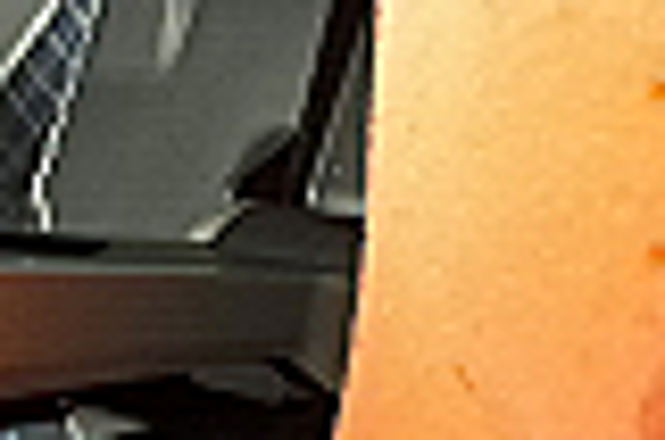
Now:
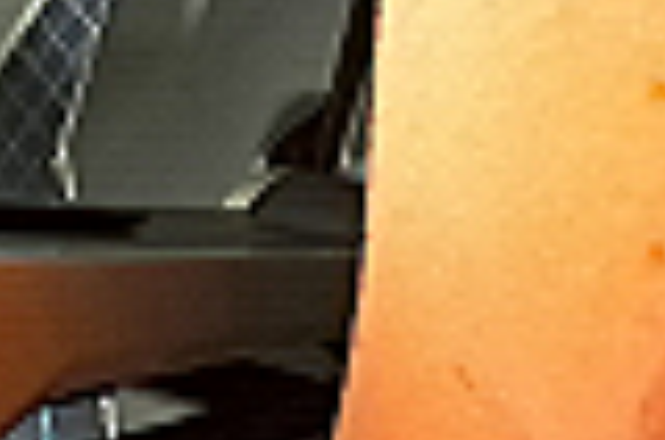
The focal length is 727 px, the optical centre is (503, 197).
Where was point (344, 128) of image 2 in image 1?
[311, 167]
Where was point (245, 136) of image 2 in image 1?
[213, 171]
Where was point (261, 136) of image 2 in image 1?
[229, 171]
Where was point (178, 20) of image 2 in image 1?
[154, 61]
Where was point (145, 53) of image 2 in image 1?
[121, 93]
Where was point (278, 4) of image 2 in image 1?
[249, 44]
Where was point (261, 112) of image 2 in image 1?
[231, 146]
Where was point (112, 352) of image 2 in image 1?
[49, 368]
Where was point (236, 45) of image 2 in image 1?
[209, 84]
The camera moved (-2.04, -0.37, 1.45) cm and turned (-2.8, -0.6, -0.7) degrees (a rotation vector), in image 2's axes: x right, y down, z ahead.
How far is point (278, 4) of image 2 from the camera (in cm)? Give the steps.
Same point in image 1: (249, 44)
Lens distortion: small
With the camera's turn undone = (249, 44) rotated by (2.8, 0.6, 0.7) degrees = (257, 4)
Disparity in x = 257 - 278 = -21 px
Pixels from centre = 257 - 503 = -246 px
Depth = (focal length * move right - pixels from centre * move ahead) / disparity = (727 * (-2.04) - (-246) * 1.45) / (-21) = (-1483.08 - (-356.7)) / (-21) = -1126.38 / (-21) = 53.6 cm
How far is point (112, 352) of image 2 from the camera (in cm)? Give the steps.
Same point in image 1: (49, 368)
Lens distortion: small
With the camera's turn undone = (49, 368) rotated by (2.8, 0.6, 0.7) degrees = (62, 325)
Disparity in x = 62 - 112 = -50 px
Pixels from centre = 62 - 503 = -441 px
Depth = (focal length * move right - pixels from centre * move ahead) / disparity = (727 * (-2.04) - (-441) * 1.45) / (-50) = (-1483.08 - (-639.45)) / (-50) = -843.63 / (-50) = 16.9 cm
